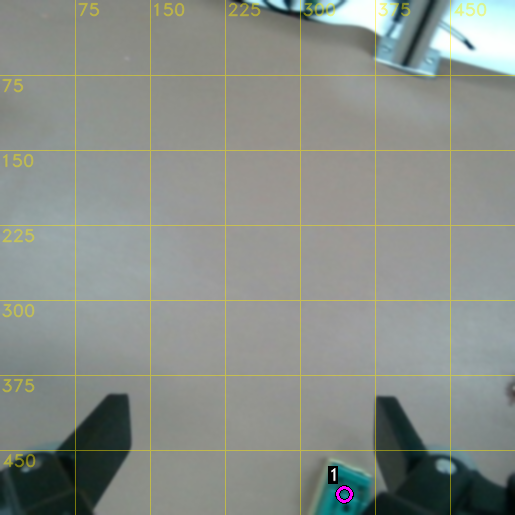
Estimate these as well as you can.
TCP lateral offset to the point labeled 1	7 cm right
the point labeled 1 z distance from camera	40 cm
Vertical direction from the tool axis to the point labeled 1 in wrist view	down
